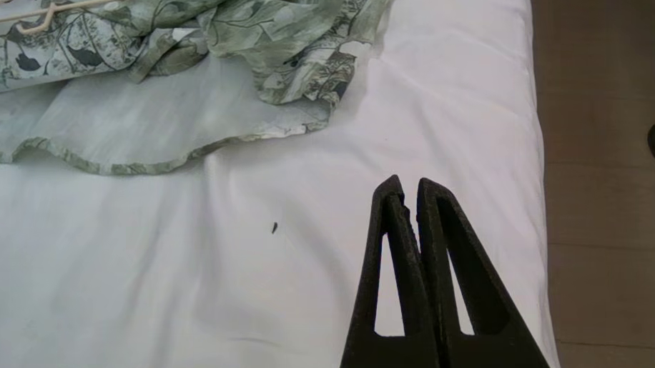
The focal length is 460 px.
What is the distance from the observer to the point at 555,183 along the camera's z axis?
0.98 metres

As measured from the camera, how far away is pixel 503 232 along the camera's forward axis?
1.018ft

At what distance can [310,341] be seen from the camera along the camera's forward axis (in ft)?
0.87

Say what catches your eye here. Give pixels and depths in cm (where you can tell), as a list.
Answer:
- shirt (156, 30): 39.7 cm
- hanger (6, 19)

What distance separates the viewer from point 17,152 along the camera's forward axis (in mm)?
363

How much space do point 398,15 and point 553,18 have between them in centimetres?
107.9

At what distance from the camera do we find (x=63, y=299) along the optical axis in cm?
30.3

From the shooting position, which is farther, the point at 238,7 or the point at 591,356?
the point at 591,356

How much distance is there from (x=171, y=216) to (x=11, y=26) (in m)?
0.22

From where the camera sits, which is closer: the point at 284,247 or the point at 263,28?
the point at 284,247

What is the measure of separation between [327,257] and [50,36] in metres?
0.29

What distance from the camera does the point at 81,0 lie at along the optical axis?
1.372 feet

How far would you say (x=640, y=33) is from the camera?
1.20 metres

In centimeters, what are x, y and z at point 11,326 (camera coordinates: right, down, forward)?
(-19.5, 8.9, 29.9)

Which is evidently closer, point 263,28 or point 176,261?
point 176,261

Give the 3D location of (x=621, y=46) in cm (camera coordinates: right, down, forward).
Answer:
(80.3, -38.0, 117.7)

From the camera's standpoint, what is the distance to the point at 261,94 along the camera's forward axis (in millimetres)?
357

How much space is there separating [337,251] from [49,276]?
7.40 inches
